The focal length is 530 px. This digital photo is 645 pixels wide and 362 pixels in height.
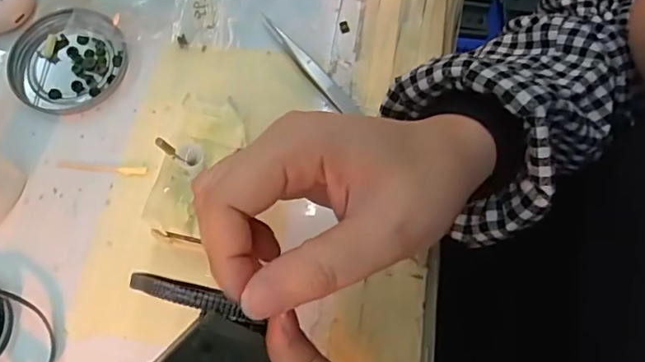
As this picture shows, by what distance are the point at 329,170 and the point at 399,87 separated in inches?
3.89

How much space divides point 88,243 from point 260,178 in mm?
167

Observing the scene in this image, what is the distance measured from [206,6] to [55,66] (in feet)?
0.369

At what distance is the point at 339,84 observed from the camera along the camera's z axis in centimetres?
34.9

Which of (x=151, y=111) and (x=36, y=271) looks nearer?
(x=36, y=271)

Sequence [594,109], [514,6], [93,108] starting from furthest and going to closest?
[514,6] → [93,108] → [594,109]

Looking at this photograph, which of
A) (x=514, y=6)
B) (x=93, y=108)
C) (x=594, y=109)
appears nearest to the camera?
(x=594, y=109)

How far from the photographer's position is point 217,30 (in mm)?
350

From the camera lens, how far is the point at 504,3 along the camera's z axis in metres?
0.706

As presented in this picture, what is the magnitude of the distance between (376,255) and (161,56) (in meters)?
0.220

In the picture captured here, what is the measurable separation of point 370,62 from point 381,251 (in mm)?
189

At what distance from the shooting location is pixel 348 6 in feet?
1.205

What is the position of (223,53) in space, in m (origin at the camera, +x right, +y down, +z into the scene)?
(-0.068, -0.087, 0.348)

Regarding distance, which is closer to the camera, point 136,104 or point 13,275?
point 13,275

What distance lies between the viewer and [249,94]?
34.9 centimetres

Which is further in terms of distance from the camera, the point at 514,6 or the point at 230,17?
the point at 514,6

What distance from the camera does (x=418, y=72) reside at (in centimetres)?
26.8

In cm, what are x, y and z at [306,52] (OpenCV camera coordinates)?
(-1.2, -8.6, 34.5)

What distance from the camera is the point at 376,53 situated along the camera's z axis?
1.164ft

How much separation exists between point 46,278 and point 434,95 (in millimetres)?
241

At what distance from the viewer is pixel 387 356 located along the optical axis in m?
0.297

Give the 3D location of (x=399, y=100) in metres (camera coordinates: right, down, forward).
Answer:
(0.039, -0.043, 0.283)

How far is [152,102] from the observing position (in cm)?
33.4
